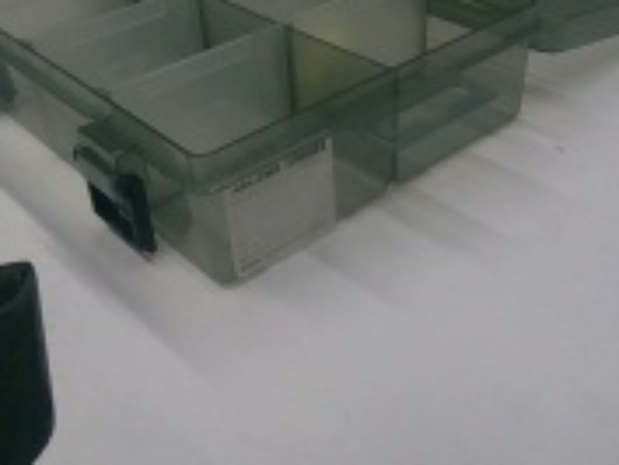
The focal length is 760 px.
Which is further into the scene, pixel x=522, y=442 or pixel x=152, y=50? Pixel x=152, y=50
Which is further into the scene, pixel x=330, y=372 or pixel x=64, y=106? Pixel x=64, y=106
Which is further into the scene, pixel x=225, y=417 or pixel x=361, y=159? Pixel x=361, y=159
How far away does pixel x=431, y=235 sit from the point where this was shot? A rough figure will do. 0.21 meters
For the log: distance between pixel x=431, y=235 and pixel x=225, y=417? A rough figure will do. 0.08 meters
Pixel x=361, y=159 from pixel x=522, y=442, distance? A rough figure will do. 0.09 meters
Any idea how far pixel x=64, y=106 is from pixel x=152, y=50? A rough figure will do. 0.05 meters
